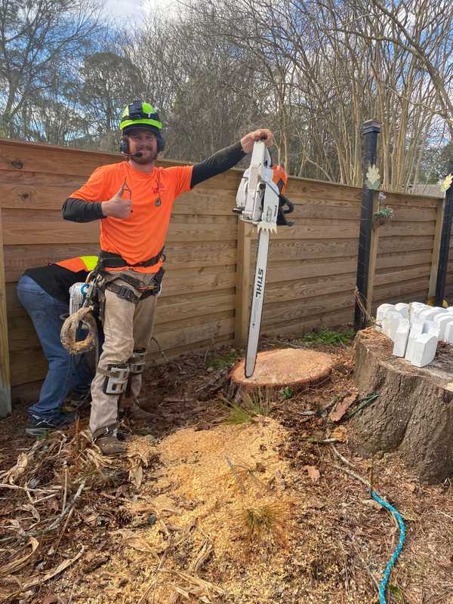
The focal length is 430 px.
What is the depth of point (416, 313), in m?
3.137
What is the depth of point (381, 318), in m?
3.176
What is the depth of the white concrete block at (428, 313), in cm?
302.9
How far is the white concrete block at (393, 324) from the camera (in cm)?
293.8
